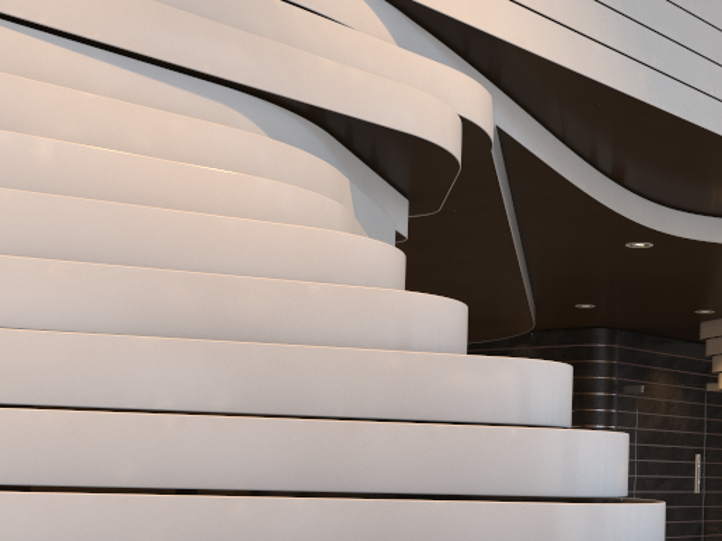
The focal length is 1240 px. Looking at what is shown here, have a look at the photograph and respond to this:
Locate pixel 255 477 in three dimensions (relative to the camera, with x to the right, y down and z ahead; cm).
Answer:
(-24, 48, 285)

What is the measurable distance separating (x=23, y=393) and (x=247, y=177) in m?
1.09

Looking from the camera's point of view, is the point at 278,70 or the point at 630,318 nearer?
the point at 278,70

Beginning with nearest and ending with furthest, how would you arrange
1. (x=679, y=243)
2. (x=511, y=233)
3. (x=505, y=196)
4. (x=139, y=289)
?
(x=139, y=289)
(x=505, y=196)
(x=511, y=233)
(x=679, y=243)

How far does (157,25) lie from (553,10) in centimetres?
213

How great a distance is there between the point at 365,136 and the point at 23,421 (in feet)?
7.20

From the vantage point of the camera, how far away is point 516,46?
17.2ft

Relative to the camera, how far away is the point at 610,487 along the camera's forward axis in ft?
10.2

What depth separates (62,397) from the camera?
2.85 meters

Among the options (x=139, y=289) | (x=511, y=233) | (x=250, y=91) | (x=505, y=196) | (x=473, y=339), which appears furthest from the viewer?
(x=473, y=339)

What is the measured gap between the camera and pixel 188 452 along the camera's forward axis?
283 centimetres

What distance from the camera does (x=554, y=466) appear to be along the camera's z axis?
3.00 metres

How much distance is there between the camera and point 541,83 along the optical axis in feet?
18.8

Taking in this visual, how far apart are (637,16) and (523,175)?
1139 millimetres

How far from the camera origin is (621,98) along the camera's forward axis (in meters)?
5.88

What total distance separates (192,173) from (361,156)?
1.47 metres

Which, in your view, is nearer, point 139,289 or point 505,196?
point 139,289

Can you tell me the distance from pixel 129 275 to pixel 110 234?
19 centimetres

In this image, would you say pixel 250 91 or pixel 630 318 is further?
pixel 630 318

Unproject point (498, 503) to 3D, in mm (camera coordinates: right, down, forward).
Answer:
(317, 539, 2814)

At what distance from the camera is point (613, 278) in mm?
10095

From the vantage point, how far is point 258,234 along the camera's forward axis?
337 cm

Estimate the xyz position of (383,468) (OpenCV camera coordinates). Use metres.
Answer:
(0.05, 0.47, 2.91)
